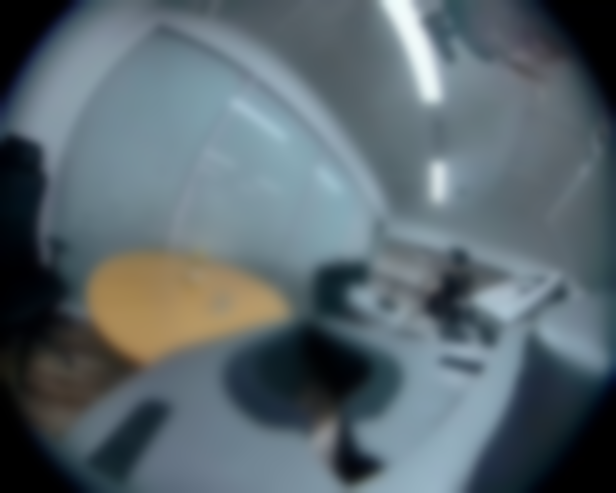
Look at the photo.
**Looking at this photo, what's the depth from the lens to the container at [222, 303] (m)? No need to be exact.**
around 0.5 meters

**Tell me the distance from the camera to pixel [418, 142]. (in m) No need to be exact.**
around 1.8 meters

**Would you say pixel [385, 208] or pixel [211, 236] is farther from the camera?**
pixel [385, 208]

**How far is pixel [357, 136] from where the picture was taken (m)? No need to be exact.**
around 2.0 meters

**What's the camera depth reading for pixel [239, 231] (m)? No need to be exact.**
around 1.2 meters

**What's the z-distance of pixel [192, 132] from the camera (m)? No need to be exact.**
around 0.7 meters

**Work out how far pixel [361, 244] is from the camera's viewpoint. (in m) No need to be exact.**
around 2.9 meters

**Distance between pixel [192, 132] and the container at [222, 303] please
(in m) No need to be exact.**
around 1.2 meters

